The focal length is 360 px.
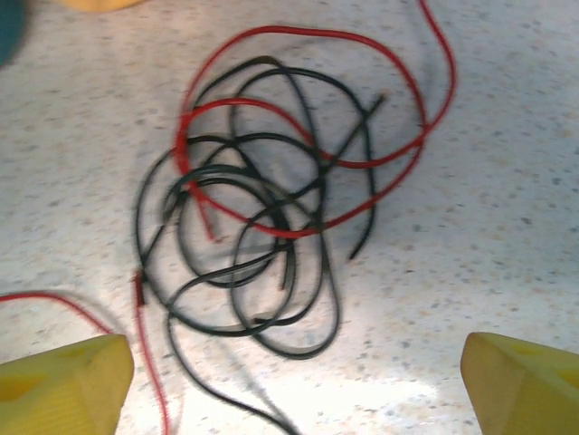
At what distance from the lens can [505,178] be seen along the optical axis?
6.63 inches

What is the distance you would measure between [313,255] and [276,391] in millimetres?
73

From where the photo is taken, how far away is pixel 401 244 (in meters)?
0.175

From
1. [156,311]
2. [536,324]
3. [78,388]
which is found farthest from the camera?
[156,311]

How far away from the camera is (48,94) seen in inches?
8.18

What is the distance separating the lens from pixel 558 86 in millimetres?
166

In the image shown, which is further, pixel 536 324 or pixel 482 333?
pixel 536 324

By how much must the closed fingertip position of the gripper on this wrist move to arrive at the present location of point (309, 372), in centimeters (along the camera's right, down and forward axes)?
(0.8, 4.2, 8.7)

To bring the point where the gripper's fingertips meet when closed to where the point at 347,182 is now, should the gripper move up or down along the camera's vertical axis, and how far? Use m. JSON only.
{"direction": "up", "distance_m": 0.054}

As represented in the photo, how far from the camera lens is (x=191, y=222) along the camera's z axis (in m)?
0.192

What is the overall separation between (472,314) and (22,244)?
25.1 cm

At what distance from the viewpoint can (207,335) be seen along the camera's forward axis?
0.189 m

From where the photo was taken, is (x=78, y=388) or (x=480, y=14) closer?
(x=78, y=388)

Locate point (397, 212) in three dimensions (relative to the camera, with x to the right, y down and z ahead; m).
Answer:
(0.053, -0.004, 0.176)

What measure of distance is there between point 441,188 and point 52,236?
217mm

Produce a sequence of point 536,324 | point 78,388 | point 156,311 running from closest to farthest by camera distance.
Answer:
point 78,388, point 536,324, point 156,311

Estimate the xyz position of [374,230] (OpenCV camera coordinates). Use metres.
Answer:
(0.042, 0.005, 0.177)

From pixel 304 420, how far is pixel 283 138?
0.473 ft

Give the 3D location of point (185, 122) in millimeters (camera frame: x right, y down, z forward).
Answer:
(-52, -49, 176)

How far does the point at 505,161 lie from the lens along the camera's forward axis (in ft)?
0.553

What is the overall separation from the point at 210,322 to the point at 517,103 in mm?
189

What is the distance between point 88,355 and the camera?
0.256 feet

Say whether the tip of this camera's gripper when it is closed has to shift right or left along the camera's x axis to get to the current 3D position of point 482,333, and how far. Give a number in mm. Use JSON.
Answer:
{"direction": "right", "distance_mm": 46}

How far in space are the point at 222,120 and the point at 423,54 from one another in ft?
0.357

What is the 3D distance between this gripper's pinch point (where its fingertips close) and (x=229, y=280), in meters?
0.092

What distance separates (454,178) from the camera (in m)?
0.172

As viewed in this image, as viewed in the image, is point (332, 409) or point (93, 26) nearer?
point (332, 409)
